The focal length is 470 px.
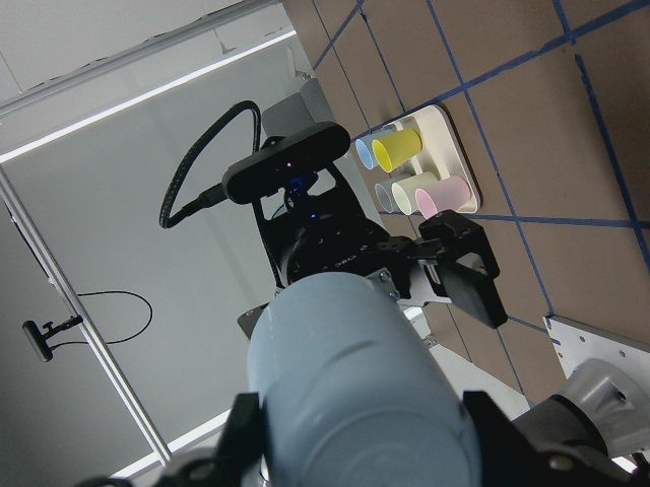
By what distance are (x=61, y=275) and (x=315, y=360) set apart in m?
1.343

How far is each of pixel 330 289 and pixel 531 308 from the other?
2.695ft

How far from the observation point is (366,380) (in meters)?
0.137

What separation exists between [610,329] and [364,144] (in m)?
0.624

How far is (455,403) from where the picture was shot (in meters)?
0.140

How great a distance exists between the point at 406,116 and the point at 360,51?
20.4 cm

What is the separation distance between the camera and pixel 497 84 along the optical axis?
0.687 m

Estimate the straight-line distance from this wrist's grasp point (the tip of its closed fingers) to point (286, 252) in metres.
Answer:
0.161

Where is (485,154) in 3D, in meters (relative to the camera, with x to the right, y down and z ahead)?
(0.269, -0.151, 0.799)

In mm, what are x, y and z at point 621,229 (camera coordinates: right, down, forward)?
(375, -18, 600)

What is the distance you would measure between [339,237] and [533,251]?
616 mm

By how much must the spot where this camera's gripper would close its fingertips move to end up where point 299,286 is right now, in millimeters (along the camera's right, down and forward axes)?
(-23, -40, 37)

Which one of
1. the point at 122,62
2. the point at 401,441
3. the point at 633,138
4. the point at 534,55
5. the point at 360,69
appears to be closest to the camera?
the point at 401,441

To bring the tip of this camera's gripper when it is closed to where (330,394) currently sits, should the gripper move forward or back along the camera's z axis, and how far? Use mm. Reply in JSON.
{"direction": "back", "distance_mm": 23}

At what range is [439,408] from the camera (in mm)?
136

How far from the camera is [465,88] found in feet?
2.497

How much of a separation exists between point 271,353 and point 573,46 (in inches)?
21.25

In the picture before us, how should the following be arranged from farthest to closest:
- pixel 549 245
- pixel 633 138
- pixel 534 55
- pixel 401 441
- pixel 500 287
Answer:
pixel 500 287, pixel 549 245, pixel 534 55, pixel 633 138, pixel 401 441

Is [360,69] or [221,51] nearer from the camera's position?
[360,69]

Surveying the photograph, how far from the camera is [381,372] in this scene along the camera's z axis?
0.140 meters

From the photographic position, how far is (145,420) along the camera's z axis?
1.381 metres

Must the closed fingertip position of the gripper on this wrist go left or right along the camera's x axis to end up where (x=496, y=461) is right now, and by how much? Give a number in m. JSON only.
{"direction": "right", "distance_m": 0.031}

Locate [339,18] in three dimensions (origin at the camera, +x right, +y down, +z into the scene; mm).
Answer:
(29, -512, 1073)

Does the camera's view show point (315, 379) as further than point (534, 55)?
No

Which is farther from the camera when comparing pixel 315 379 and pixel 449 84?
pixel 449 84

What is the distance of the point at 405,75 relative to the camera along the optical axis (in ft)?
3.014

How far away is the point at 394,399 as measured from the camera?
134mm
